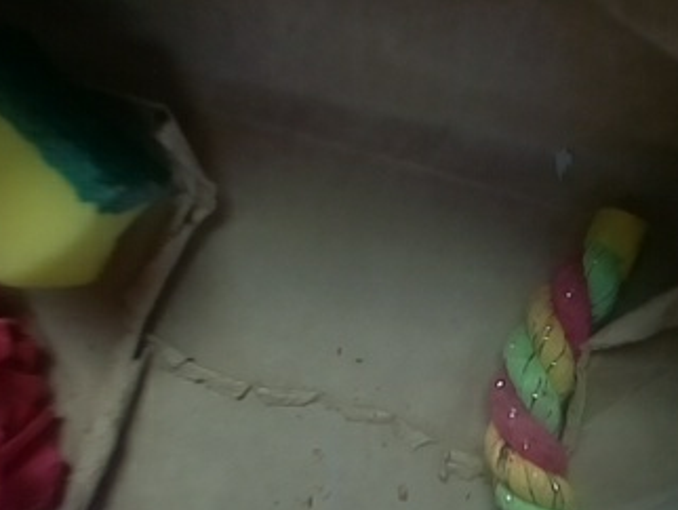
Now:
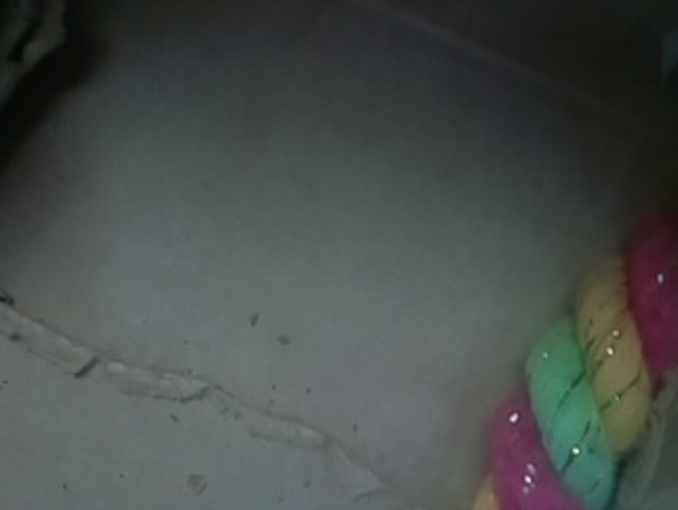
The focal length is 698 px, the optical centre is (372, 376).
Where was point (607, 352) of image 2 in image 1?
[545, 339]
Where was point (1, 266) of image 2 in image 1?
[185, 340]
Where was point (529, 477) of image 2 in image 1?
[513, 414]
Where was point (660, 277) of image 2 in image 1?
[568, 294]
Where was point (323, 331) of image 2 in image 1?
[381, 353]
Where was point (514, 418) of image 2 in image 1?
[500, 384]
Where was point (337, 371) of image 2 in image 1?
[393, 376]
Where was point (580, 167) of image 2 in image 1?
[517, 236]
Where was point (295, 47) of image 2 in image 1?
[341, 190]
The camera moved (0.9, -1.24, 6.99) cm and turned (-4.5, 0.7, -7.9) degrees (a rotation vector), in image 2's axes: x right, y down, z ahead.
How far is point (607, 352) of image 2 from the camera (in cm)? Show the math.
Same point in image 1: (545, 339)
Lens distortion: small
Corrected for the turn = (545, 339) rotated by (4.5, -0.7, 7.9) degrees = (544, 308)
Shift in x = 544 - 607 = -63 px
Pixels from centre = 544 - 372 = 172 px
Depth = (focal length · move right - pixels from centre · move ahead) / shift = (698 · 0.9 - 172 · 6.99) / (-63) = (628.2 - 1202.28) / (-63) = -574.08 / (-63) = 9.1 cm
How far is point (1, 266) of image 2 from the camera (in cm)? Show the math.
Same point in image 1: (185, 340)
Lens distortion: too large to triangulate
Depth by eye ≈ 10.2 cm
